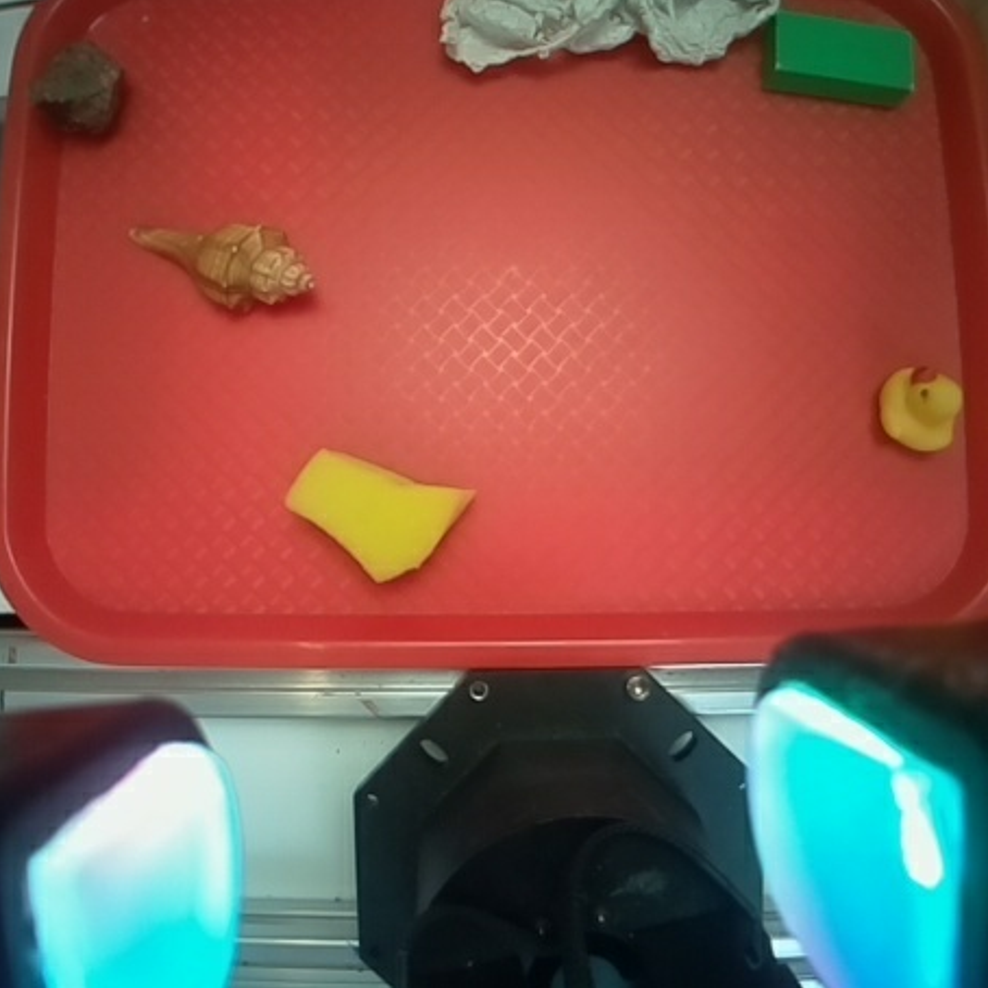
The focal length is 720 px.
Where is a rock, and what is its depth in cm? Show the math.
Location: (81, 88)
Endpoints: (52, 62), (116, 118)
Apparent size = sqrt((116 - 52)^2 + (118 - 62)^2) = 85 px
Actual size ≈ 3.3 cm
Depth = focal length * actual size / apparent size = 720 * 3.3 / 85 = 28.0 cm
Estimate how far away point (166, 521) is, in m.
0.28
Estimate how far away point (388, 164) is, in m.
0.29
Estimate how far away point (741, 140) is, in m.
0.29
